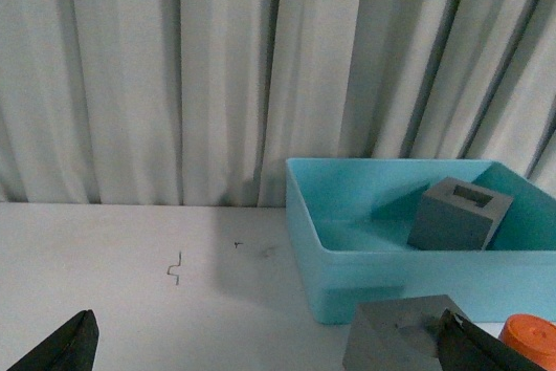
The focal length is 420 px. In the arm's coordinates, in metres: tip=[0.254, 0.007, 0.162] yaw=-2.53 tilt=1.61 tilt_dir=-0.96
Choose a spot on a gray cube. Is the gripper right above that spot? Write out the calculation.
Gray cube: at (392, 364)
Where the gripper would land: below the picture
Offset right in the picture ≈ 0.128 m
Offset up in the picture ≈ 0.147 m
Picture right, in the arm's axes = (cos(yaw), sin(yaw)) = (cos(-2.53), sin(-2.53)) = (-0.819, -0.574)
Picture up, in the arm's axes = (-sin(yaw), cos(yaw)) = (0.574, -0.819)
Move = offset right × picture right + offset up × picture up = 0.128 × (-0.819, -0.574) + 0.147 × (0.574, -0.819) = (-0.020, -0.194) m
Goal = tip + move = (0.254, 0.007) + (-0.020, -0.194) = (0.234, -0.187) m
Length of the move = √((-0.020)² + (-0.194)²) = 0.195 m
Lined up (within 0.02 m)? 0.195 ≥ 0.02, so no
